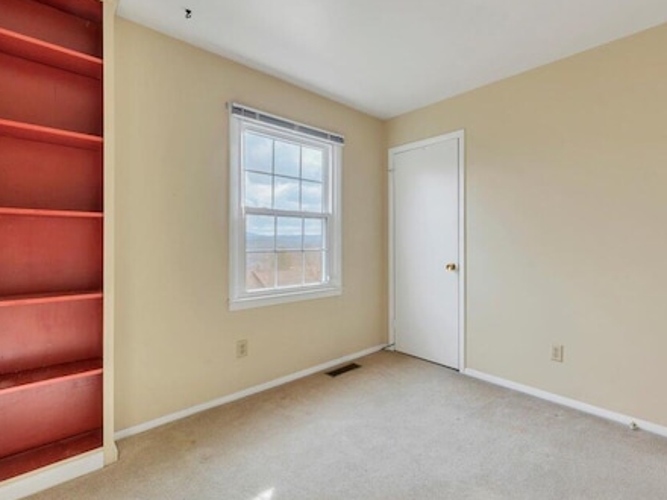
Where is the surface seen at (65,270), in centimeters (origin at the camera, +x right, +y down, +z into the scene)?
(-141, 11, 217)

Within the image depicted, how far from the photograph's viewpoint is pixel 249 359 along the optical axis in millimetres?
2840

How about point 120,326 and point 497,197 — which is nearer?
point 120,326

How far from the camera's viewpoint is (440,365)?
3252 millimetres

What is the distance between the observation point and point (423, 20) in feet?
6.76

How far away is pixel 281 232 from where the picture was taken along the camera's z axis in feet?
10.0

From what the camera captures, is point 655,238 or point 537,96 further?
point 537,96

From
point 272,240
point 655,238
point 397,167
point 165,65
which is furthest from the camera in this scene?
point 397,167

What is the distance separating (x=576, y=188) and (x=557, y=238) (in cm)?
37

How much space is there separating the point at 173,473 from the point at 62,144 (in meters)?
1.81

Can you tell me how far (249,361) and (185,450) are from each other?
77 cm

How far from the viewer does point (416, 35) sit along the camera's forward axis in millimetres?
2220

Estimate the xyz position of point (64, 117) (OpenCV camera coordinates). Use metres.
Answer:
(-1.43, -0.72, 2.16)

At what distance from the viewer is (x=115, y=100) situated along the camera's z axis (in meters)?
2.31

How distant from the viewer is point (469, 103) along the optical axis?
9.76 ft

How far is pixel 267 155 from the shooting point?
9.67 feet

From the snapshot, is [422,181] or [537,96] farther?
[422,181]

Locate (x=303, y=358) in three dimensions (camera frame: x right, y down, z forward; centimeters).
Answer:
(-22, 92, 317)

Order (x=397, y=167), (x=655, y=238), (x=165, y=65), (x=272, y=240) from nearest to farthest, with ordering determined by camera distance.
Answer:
(x=655, y=238) → (x=165, y=65) → (x=272, y=240) → (x=397, y=167)

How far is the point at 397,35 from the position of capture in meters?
2.24

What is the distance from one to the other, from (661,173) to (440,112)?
71.6 inches

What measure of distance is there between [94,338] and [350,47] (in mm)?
2369

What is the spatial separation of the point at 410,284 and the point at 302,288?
3.58 ft
